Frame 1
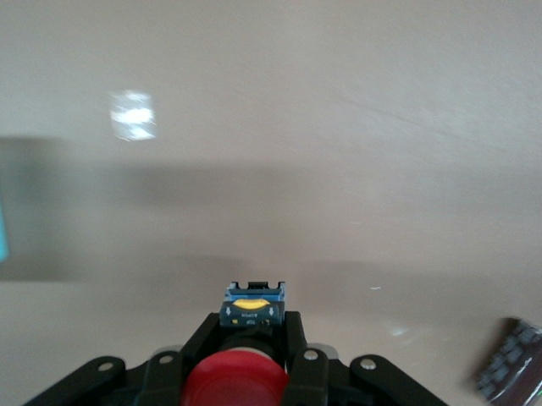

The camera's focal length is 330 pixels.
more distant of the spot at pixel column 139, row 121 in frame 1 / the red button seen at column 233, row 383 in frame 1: spot at pixel column 139, row 121 in frame 1
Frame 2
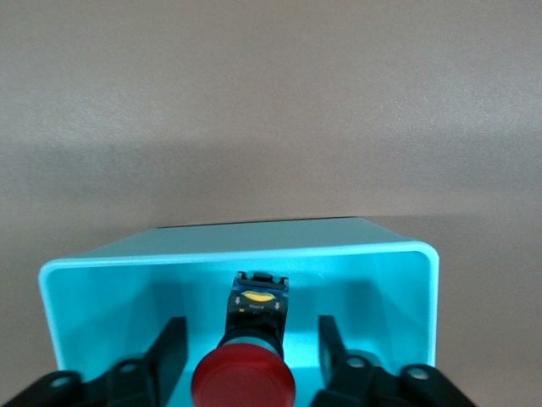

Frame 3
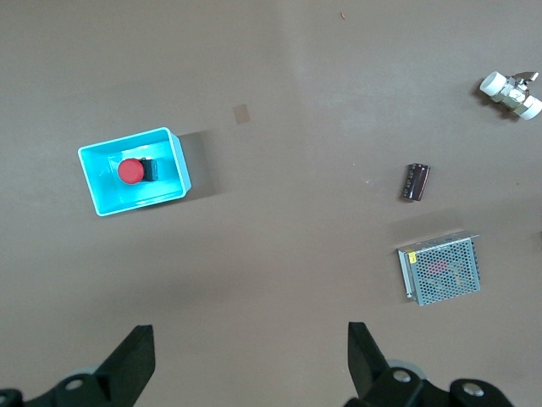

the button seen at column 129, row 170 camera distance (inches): 19
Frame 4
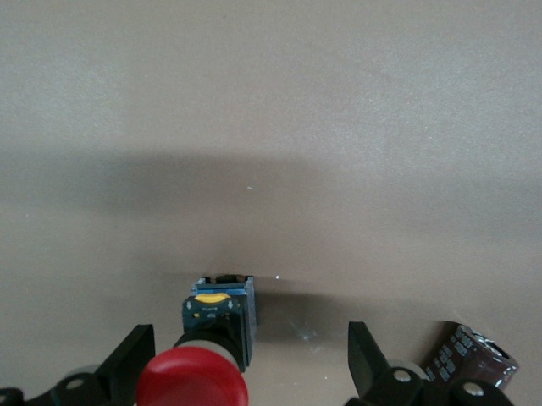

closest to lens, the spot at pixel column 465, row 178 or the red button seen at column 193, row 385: red button seen at column 193, row 385
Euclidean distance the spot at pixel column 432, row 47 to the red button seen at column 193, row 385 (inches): 7
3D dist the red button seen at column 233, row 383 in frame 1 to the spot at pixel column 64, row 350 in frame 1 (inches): 9
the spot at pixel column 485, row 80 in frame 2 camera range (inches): 6
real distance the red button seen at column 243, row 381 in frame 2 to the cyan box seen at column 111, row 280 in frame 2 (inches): 3
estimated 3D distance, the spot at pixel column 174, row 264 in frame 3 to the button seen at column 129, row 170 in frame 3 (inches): 7
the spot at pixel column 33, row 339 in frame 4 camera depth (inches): 8
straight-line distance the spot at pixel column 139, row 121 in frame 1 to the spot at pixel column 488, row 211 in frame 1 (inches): 10
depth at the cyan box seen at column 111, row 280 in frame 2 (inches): 6
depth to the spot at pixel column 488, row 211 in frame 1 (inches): 9
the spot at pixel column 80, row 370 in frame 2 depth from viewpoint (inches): 5
